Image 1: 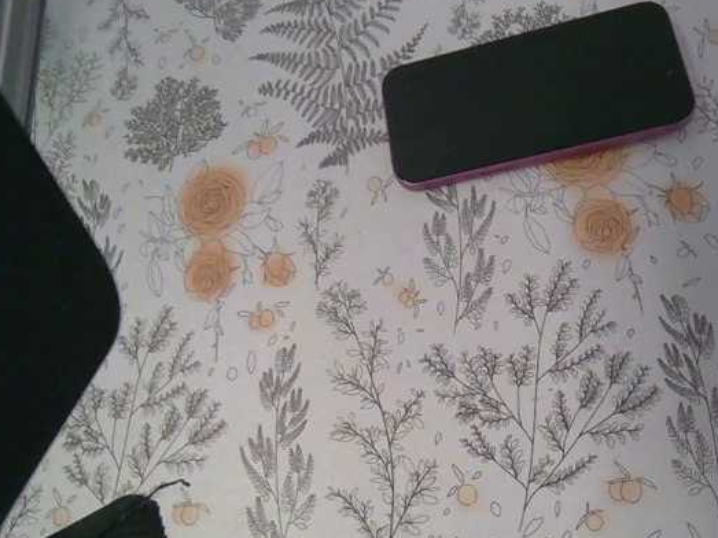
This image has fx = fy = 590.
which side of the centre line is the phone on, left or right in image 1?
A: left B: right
B
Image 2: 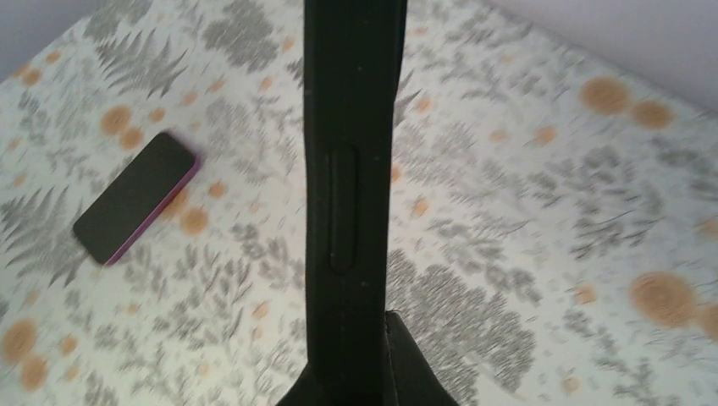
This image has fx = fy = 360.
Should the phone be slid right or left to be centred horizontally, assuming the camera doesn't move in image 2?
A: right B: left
A
